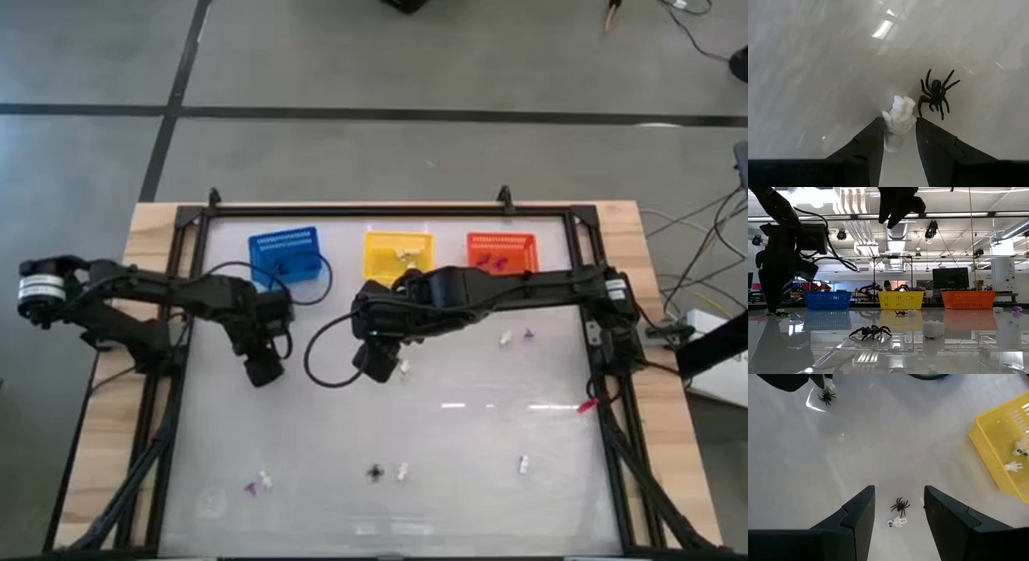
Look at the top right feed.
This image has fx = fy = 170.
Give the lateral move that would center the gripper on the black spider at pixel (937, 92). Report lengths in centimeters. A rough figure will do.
Right: 2 centimeters
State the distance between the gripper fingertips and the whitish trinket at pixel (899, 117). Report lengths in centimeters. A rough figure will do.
About 1 centimeter
